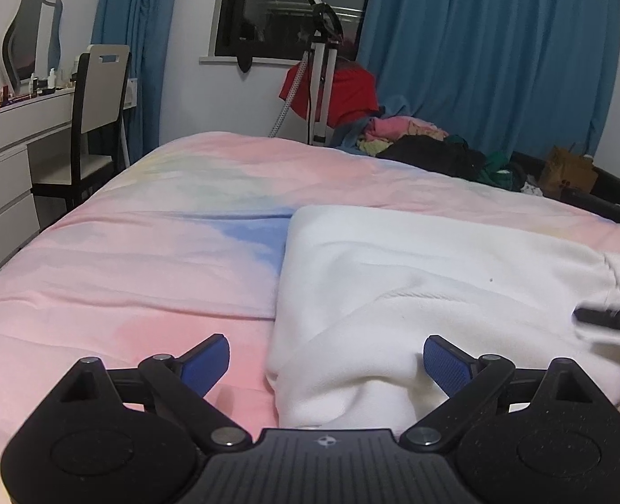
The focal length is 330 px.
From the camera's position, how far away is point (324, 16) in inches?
40.01

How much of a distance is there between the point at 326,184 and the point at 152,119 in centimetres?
181.8

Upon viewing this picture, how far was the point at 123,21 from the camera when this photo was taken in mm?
1535

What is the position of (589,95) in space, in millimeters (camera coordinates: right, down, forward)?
(1832, -1058, 1433)

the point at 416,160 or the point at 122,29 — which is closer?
the point at 416,160

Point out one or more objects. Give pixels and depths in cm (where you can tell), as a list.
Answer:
- white garment [414, 287]
- red garment [347, 95]: 138.6 cm
- pink pastel bed [146, 269]
- white dresser [7, 162]

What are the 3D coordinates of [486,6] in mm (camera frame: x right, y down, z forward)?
(964, -1388, 1289)

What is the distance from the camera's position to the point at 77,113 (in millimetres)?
1068

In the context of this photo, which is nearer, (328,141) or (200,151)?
(200,151)

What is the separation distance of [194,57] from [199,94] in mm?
253

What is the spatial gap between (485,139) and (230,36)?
1.692 meters

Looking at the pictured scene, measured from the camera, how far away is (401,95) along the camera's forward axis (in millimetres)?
1642

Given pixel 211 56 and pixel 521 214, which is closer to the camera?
pixel 521 214

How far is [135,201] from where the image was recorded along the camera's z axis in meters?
0.446

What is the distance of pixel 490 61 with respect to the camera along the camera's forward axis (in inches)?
59.02

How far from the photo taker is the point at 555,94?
149.4 cm

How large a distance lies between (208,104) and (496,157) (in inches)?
65.83

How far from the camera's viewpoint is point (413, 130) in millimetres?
1517
